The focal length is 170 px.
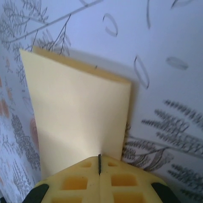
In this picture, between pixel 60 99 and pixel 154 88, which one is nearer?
pixel 154 88

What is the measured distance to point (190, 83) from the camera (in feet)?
0.175

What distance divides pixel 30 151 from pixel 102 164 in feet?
0.473

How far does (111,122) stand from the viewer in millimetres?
82

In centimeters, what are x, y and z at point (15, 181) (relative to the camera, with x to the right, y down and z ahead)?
(-15.7, 14.6, 29.7)

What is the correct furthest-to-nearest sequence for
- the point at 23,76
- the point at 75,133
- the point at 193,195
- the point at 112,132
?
the point at 23,76 → the point at 75,133 → the point at 112,132 → the point at 193,195

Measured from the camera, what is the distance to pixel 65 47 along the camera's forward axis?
0.096m

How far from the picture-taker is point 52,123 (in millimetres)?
126

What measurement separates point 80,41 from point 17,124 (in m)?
0.164

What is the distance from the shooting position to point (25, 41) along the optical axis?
0.133 metres

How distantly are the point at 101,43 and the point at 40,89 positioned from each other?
7.0cm

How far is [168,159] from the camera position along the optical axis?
2.57 inches

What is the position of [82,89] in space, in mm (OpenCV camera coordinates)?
(-10, -6, 90)

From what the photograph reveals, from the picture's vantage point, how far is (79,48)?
88 millimetres

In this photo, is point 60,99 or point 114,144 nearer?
point 114,144

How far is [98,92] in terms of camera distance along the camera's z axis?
0.270ft
